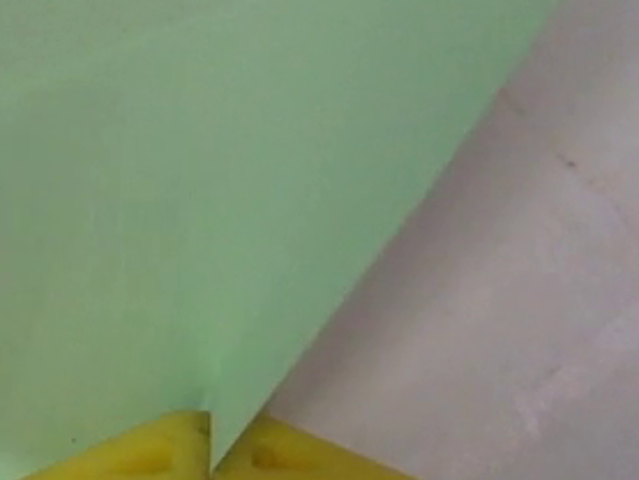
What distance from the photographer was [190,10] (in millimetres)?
91

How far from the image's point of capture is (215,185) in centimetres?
9.3

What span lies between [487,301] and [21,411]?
2.02 inches

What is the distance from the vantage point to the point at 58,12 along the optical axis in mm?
87

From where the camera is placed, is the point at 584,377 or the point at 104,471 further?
the point at 584,377

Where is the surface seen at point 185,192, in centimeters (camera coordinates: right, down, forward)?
(-1.4, -0.5, 9.2)

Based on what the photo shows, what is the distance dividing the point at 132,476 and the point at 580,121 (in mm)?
62

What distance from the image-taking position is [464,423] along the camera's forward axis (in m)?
0.106

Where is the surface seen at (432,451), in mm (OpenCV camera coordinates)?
(12, 23, 105)

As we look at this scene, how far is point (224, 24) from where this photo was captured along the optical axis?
92 mm

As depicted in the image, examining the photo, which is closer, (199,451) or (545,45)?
(199,451)

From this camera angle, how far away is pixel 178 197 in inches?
3.63

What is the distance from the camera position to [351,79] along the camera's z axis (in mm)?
98

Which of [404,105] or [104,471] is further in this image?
[404,105]

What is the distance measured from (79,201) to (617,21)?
6.4 centimetres

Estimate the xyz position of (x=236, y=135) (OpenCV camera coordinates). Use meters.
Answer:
(-0.009, -0.011, 0.093)

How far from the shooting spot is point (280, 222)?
0.096m

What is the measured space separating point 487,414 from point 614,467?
1.6cm

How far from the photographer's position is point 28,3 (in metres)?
0.087

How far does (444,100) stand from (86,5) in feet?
0.132
